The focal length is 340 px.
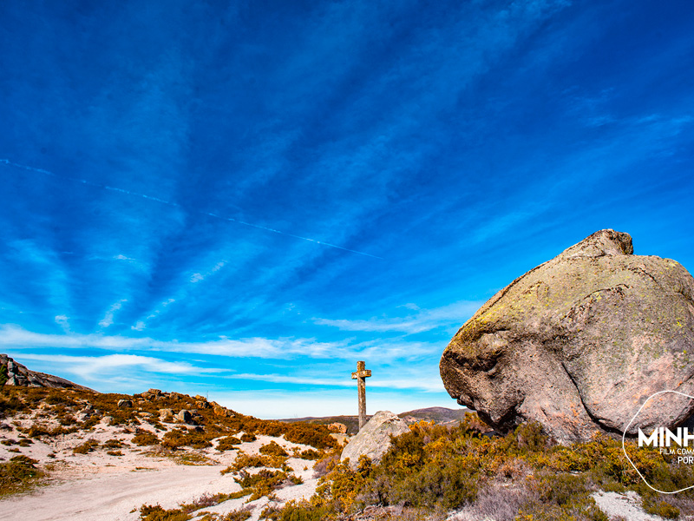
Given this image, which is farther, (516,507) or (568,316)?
(568,316)

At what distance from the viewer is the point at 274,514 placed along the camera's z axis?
9.81 meters

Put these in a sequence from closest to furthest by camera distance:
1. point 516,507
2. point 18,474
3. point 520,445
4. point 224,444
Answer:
1. point 516,507
2. point 520,445
3. point 18,474
4. point 224,444

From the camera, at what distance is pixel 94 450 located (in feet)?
80.4

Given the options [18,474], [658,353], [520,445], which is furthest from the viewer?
[18,474]

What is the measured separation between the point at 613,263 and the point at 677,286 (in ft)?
4.98

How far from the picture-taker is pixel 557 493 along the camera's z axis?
6.81m

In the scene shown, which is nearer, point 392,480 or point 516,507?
point 516,507

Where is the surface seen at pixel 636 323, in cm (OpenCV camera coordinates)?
(728, 159, 827)

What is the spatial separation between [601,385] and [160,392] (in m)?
48.8

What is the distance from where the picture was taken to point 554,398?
945 centimetres

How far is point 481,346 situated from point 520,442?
2.78m

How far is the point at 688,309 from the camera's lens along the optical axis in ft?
26.9

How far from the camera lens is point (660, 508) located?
573 centimetres

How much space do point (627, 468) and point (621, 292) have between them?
164 inches

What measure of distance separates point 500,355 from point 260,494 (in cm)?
964

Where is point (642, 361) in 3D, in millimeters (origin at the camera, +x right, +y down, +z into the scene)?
(7213, 2472, 8017)

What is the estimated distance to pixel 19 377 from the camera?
41.7m

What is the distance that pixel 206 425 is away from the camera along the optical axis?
34.8m

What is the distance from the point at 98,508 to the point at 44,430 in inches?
650

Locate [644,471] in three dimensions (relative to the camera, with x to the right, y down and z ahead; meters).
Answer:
(6.28, 4.44, 6.93)

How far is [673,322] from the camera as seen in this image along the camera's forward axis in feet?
26.2

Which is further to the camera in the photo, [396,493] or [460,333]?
[460,333]
